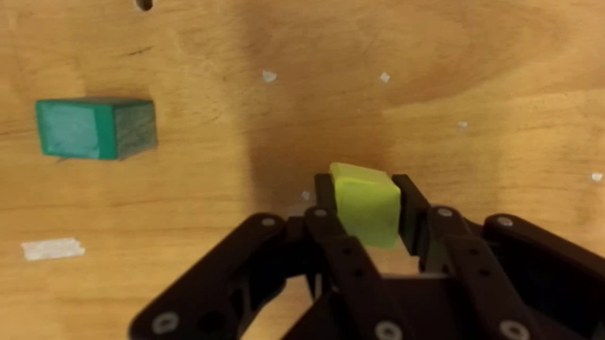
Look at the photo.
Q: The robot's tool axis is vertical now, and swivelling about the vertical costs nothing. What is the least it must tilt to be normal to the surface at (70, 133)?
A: 1°
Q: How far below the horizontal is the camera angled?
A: 75°
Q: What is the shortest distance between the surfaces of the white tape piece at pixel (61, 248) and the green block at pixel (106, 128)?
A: 7.6 centimeters
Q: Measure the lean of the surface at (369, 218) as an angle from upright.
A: 86°
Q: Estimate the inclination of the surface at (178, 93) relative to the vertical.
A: 90°
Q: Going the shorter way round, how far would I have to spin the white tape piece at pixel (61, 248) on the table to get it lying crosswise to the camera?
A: 8°
